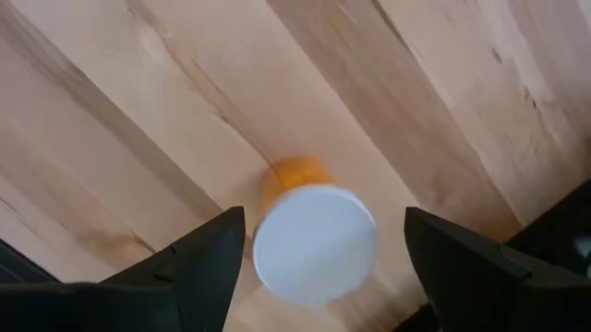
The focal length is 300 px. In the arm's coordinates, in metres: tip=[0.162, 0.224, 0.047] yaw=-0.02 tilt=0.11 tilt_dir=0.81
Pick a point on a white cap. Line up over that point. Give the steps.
White cap: pixel (315, 249)
Going straight down, the gripper lands at: (329, 218)
Error right in the image ≈ -0.006 m
Error up in the image ≈ -0.009 m
Image right, in the arm's axes = (cos(yaw), sin(yaw)) = (cos(-0.02), sin(-0.02)) = (1.000, -0.020)
Image up, in the arm's axes = (-sin(yaw), cos(yaw)) = (0.020, 1.000)
Move = error right × image right + error up × image up = -0.006 × (1.000, -0.020) + (-0.009) × (0.020, 1.000) = (-0.006, -0.009) m
Target = tip + move = (0.162, 0.224) + (-0.006, -0.009) = (0.156, 0.215) m
Distance to move = √((-0.006)² + (-0.009)²) = 0.011 m
Lined up already (within 0.02 m)? 0.011 < 0.02, so yes
